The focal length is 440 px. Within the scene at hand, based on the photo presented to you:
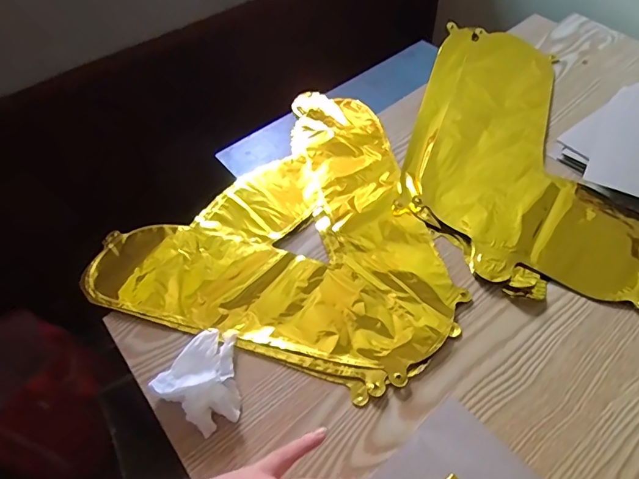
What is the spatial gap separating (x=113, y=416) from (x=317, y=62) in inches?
35.26

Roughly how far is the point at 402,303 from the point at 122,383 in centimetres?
66.7

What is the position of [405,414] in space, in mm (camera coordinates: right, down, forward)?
(73, 148, 373)

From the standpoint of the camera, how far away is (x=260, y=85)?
1.035m

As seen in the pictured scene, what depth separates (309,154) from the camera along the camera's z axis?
56.9 centimetres

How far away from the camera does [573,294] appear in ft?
1.408

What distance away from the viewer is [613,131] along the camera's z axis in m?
0.535

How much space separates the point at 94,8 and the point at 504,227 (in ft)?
2.482

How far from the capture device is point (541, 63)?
0.648 m

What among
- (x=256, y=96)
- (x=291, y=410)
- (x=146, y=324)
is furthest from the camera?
(x=256, y=96)

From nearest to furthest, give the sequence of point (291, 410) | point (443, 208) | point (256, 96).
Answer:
point (291, 410)
point (443, 208)
point (256, 96)

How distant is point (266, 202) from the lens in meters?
0.522

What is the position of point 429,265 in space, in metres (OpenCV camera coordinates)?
(0.113, 0.027, 0.451)

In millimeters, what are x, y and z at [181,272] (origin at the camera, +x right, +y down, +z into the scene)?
(-147, 35, 466)

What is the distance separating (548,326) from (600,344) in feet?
0.144

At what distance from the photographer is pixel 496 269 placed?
0.442 m

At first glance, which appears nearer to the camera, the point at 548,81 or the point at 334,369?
the point at 334,369

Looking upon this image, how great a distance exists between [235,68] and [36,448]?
2.798ft

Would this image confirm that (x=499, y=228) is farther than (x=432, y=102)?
No

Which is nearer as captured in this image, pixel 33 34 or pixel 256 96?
pixel 33 34

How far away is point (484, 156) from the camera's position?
545 mm

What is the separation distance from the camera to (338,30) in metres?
1.050

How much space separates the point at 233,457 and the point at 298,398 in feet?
0.229
